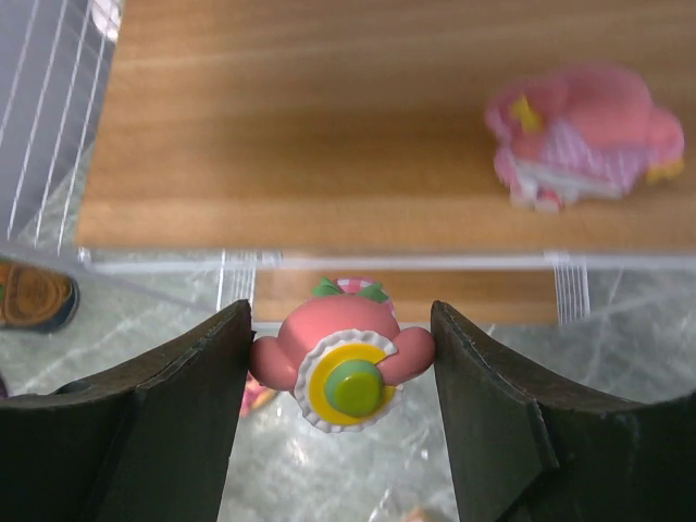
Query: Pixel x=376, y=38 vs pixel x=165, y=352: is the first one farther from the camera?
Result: yes
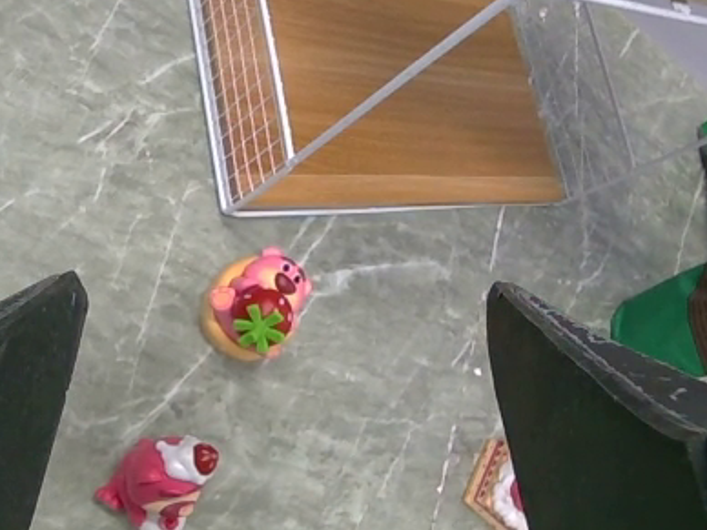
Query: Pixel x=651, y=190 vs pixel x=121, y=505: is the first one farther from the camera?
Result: yes
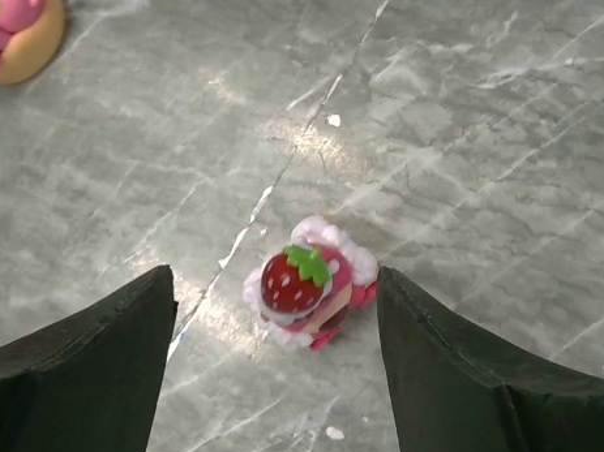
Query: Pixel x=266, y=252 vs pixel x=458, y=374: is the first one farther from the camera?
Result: yes
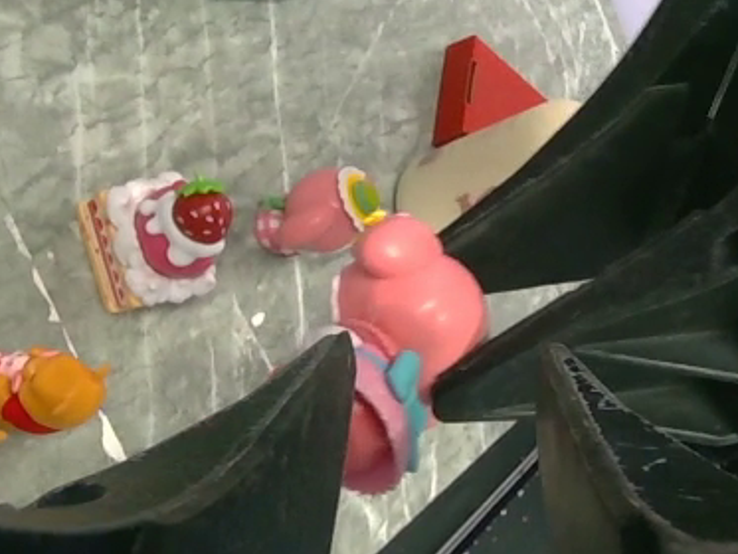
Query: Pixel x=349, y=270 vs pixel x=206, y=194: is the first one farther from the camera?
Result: no
